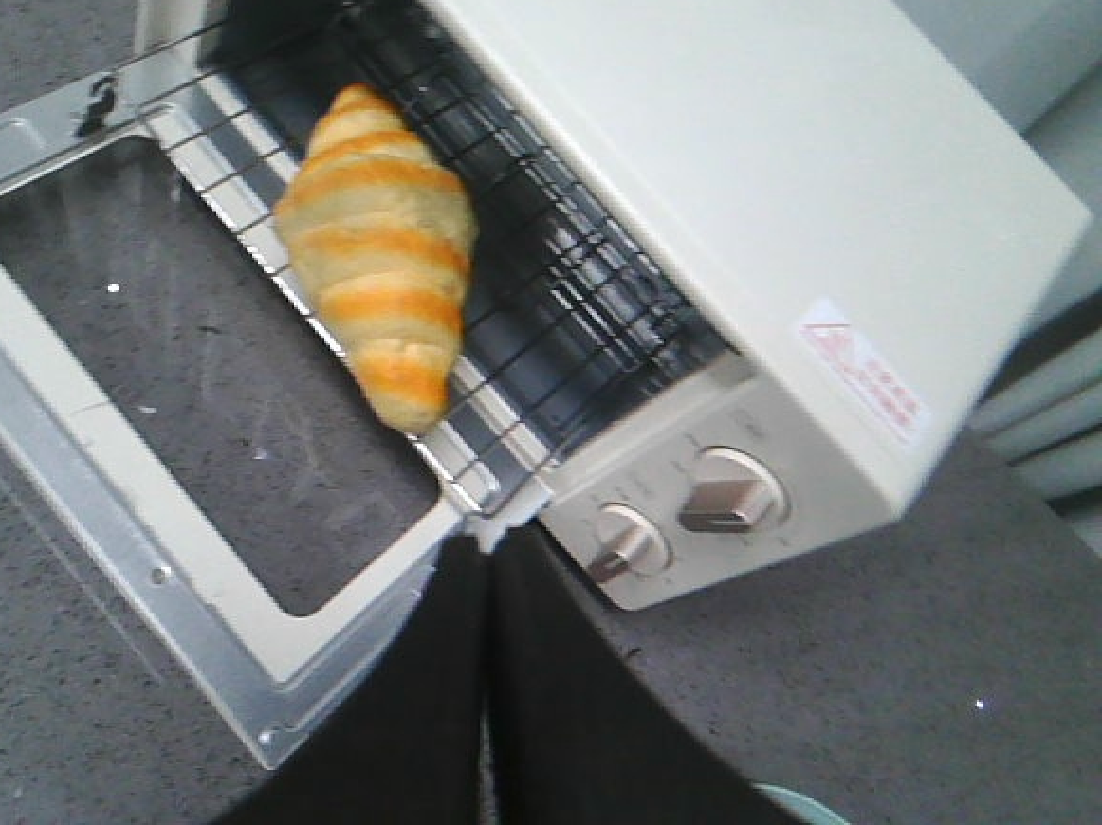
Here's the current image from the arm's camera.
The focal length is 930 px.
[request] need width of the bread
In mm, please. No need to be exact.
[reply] 74
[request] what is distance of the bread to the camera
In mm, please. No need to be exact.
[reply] 355
